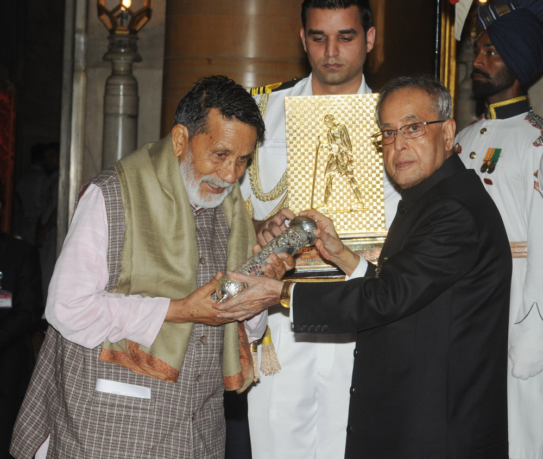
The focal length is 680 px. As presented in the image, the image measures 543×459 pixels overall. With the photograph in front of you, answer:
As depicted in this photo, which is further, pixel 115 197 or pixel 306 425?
pixel 306 425

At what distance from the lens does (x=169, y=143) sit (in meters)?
2.58

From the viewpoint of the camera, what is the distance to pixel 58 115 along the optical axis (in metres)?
12.3

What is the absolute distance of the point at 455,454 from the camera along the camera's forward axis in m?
2.35

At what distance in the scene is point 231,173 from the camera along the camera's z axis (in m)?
2.58

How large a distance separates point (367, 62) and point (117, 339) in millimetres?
4246

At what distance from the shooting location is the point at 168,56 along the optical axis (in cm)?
586

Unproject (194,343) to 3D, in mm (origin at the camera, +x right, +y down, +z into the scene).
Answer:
(-289, 427, 2521)

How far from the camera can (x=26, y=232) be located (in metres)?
9.38

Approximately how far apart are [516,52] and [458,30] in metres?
0.47

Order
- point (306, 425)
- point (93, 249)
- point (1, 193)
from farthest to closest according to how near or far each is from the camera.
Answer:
1. point (1, 193)
2. point (306, 425)
3. point (93, 249)

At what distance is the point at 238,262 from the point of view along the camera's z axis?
8.65 feet

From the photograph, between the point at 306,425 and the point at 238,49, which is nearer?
the point at 306,425

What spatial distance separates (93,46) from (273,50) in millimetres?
2734

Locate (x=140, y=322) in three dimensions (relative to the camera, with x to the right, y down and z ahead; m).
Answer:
(-0.45, 0.32, 2.34)

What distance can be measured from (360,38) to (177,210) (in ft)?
4.88

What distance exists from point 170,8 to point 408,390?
4.40 meters

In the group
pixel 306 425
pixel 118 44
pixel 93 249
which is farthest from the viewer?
pixel 118 44

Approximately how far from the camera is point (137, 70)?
7461 mm

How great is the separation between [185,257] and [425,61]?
424cm

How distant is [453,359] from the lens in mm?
2383

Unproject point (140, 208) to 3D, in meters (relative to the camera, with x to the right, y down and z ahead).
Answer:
(-0.47, -0.07, 2.41)

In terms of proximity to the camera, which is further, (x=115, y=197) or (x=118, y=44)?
(x=118, y=44)
